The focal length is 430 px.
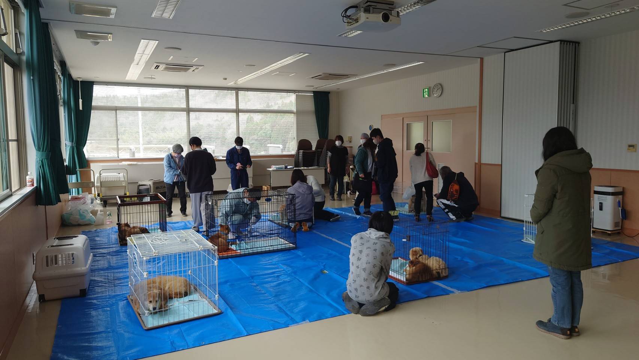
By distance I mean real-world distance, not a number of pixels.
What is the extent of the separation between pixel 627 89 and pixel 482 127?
2.33 m

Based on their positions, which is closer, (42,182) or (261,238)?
(42,182)

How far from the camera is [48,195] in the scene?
4633 mm

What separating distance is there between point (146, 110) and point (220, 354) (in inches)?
381

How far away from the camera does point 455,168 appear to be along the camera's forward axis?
905cm

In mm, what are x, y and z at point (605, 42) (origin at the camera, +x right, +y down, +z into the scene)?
(4178, -2006, 6293)

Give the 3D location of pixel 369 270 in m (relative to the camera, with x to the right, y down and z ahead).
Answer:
(0.40, 0.74, 3.49)

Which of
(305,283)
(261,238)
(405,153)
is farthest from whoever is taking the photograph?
(405,153)

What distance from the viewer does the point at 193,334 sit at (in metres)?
3.23

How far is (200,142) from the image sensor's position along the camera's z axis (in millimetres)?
6656

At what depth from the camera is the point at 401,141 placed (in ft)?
34.4

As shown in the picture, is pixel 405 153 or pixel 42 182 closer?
pixel 42 182

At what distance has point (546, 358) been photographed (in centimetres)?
285

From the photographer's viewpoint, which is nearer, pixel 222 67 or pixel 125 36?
pixel 125 36

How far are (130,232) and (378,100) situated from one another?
24.2 ft

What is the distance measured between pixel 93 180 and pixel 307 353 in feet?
25.4

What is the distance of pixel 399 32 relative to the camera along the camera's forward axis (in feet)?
19.4

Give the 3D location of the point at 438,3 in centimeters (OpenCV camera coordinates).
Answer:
(128, -190, 464)

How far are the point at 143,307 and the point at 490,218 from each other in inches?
239

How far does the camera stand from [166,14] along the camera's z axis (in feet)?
16.4

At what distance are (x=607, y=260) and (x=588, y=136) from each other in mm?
2318

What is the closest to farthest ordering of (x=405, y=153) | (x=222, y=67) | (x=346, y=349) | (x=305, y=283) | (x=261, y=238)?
(x=346, y=349) < (x=305, y=283) < (x=261, y=238) < (x=222, y=67) < (x=405, y=153)

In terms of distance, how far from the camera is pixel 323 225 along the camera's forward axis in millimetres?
7176
